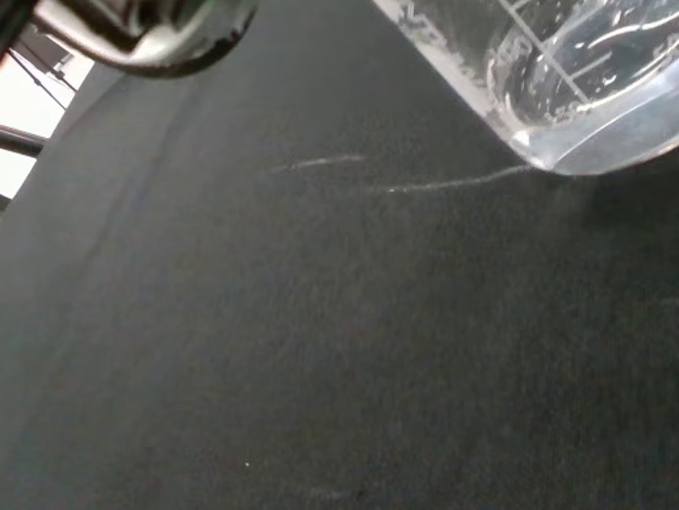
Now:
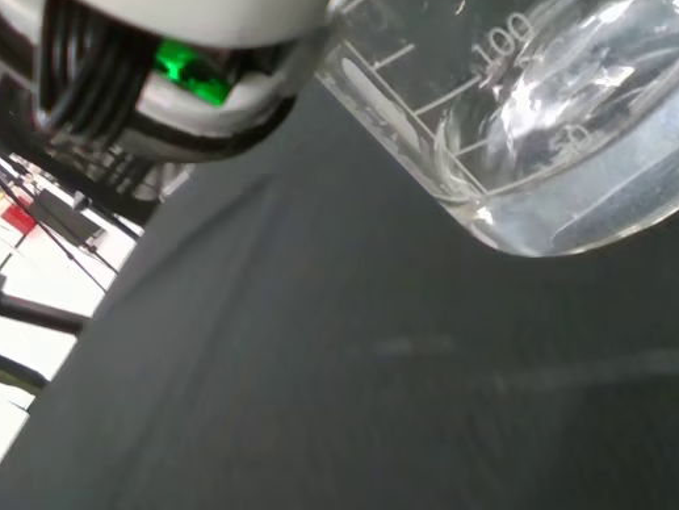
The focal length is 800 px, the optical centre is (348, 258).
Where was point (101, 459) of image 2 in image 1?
[55, 272]
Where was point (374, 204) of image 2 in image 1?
[310, 35]
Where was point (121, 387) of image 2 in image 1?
[74, 207]
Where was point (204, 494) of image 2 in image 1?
[141, 301]
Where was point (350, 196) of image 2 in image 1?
[289, 26]
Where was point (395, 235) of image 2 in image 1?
[324, 67]
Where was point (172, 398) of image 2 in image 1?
[119, 218]
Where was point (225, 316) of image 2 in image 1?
[169, 142]
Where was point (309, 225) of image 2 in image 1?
[250, 54]
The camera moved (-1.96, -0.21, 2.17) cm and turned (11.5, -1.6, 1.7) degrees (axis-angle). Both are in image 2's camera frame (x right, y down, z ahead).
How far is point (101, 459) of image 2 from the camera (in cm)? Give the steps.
Same point in image 1: (55, 272)
Lens distortion: small
Corrected for the turn = (55, 272) rotated by (-11.5, 1.6, -1.7) degrees = (76, 443)
Disparity in x = 76 − 101 = -25 px
Pixels from centre = 76 − 348 = -272 px
Depth = (focal length × move right − pixels from centre × move ahead) ÷ disparity = (800 × (-1.96) − (-272) × 2.17) ÷ (-25) = (-1568 − (-590.24)) ÷ (-25) = -977.76 ÷ (-25) = 39.1 cm
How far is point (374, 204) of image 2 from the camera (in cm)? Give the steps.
Same point in image 1: (310, 35)
Lens distortion: small
Corrected for the turn = (310, 35) rotated by (-11.5, 1.6, -1.7) degrees = (329, 202)
Disparity in x = 329 − 374 = -45 px
Pixels from centre = 329 − 348 = -19 px
Depth = (focal length × move right − pixels from centre × move ahead) ÷ disparity = (800 × (-1.96) − (-19) × 2.17) ÷ (-45) = (-1568 − (-41.23)) ÷ (-45) = -1526.77 ÷ (-45) = 33.9 cm
